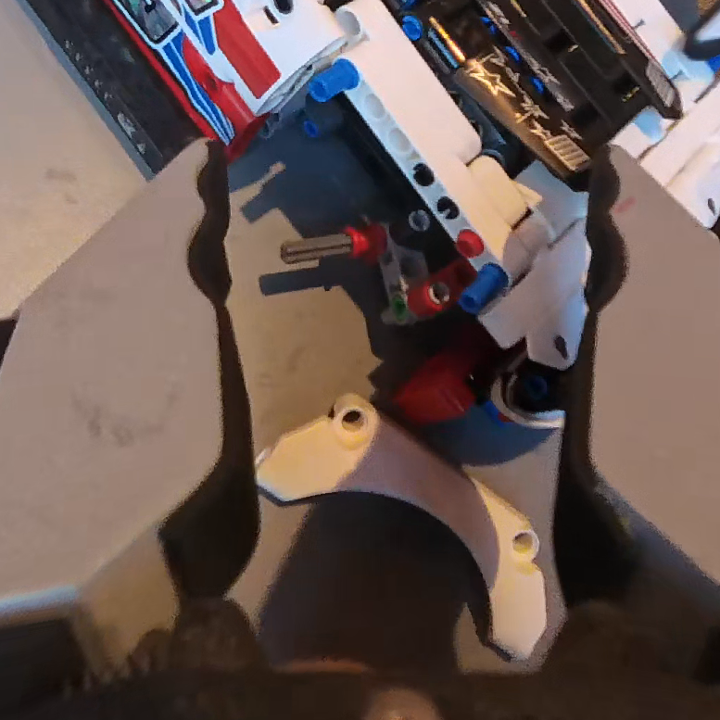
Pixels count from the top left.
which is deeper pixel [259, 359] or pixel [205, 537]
Pixel [259, 359] is more distant.
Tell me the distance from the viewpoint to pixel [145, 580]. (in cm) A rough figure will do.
I'd say 7 cm.
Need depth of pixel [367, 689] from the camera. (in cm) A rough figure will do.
Estimated at 6 cm.
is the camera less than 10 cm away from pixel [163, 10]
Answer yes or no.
no
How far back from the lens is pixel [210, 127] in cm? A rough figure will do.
I'd estimate 15 cm.
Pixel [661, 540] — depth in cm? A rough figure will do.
I'd say 7 cm.
